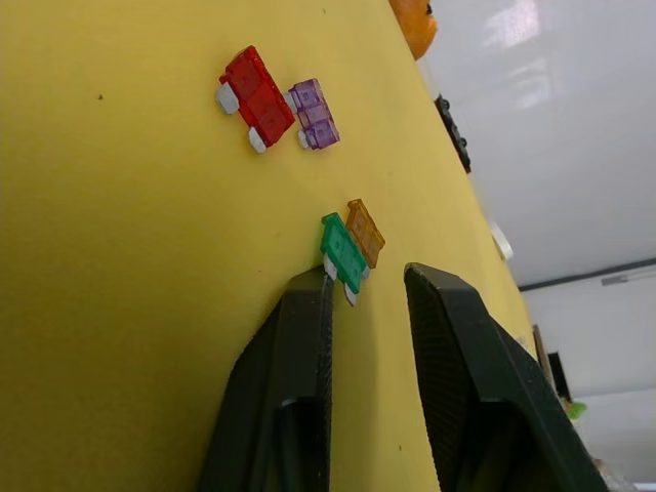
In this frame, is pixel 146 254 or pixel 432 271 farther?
pixel 432 271

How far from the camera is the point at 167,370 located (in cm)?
6.1

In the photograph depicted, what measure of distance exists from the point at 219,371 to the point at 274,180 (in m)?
0.05

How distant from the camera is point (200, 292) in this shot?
0.226 feet

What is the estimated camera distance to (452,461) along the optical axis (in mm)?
65

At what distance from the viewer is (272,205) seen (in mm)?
95

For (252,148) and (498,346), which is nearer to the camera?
(498,346)

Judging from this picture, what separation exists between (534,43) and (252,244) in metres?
1.00

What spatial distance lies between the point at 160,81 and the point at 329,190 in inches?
2.36

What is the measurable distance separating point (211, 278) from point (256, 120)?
1.59 inches

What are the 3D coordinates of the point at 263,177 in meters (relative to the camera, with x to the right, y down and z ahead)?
(-0.015, -0.016, 0.095)

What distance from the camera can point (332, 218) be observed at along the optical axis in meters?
0.11

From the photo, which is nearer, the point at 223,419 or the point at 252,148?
the point at 223,419

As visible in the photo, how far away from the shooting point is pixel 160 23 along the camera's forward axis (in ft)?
0.26

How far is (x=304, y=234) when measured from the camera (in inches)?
4.09

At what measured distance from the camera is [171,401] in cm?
6.0

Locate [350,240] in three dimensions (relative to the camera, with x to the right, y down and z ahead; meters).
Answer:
(0.006, -0.001, 0.113)

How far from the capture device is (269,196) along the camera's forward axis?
0.312 ft

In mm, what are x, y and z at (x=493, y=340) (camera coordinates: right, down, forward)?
(27, 15, 64)

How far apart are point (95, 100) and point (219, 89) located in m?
0.03

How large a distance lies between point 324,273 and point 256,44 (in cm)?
6.5
